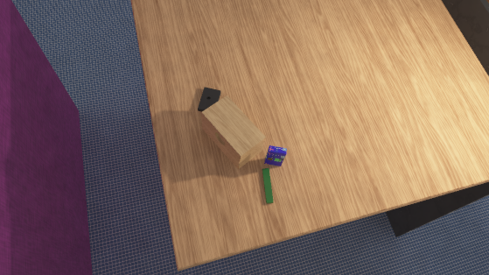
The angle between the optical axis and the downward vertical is 25 degrees.
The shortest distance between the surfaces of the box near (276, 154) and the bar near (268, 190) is 11mm.
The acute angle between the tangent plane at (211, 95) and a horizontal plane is 2 degrees.
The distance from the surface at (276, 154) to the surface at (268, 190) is 81mm.
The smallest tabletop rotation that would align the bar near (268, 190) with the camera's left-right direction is 84 degrees.
